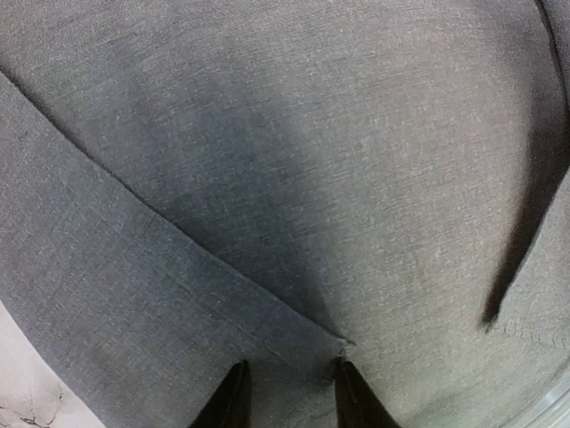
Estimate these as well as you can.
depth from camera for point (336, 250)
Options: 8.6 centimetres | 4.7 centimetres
8.6 centimetres

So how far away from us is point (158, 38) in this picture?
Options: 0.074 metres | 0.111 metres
0.074 metres

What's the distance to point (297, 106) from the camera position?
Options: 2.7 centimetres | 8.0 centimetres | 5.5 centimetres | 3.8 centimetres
8.0 centimetres

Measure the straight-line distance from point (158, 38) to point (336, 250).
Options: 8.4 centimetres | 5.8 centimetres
8.4 centimetres

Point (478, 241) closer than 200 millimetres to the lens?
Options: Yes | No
Yes

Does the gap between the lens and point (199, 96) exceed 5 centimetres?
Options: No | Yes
Yes

